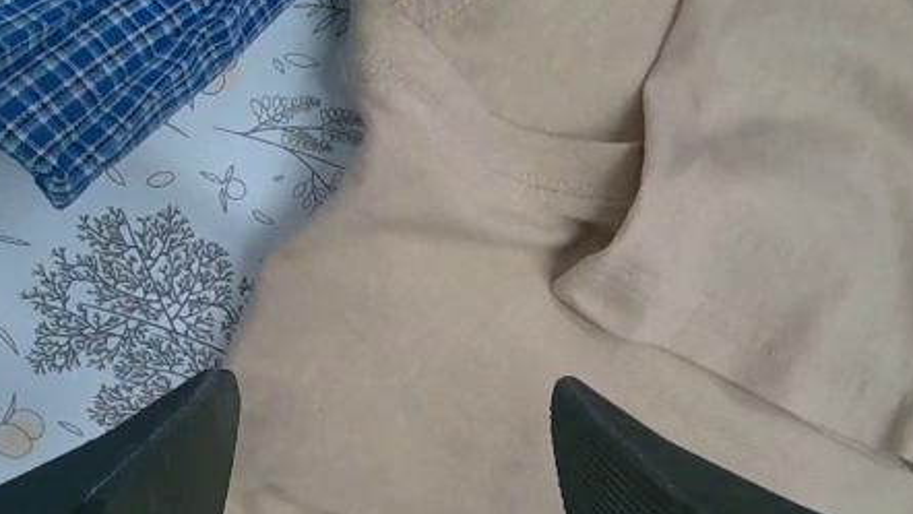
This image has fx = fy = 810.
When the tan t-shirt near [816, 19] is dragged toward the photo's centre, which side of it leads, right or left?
left
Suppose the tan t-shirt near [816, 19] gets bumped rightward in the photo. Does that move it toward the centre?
no
